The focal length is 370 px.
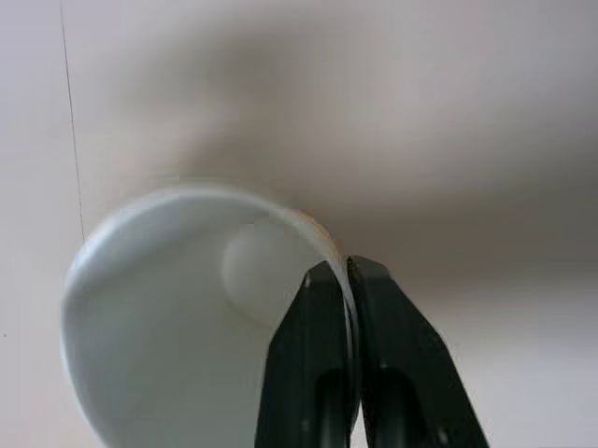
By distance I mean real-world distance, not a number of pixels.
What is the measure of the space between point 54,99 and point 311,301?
0.232m

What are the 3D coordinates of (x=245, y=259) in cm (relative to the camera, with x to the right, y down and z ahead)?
(-2.2, 1.4, 15.2)

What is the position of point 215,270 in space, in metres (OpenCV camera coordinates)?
(-0.034, 0.018, 0.148)

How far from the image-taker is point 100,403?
0.274 feet

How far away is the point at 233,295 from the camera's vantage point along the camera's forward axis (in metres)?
0.154

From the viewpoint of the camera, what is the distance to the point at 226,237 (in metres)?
0.146

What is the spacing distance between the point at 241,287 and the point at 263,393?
95 mm

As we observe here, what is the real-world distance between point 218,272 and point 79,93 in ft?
0.497

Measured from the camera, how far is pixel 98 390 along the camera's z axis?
85 millimetres

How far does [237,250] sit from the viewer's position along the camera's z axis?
0.495ft

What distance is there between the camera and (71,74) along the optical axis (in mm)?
216

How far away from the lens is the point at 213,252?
14.4 centimetres

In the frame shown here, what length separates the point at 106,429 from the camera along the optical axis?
81mm

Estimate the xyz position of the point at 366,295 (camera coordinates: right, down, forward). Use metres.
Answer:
(0.013, 0.014, 0.072)

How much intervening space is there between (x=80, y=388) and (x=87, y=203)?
6.54 inches

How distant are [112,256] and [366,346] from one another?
0.200ft

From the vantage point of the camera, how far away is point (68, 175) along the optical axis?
0.223m
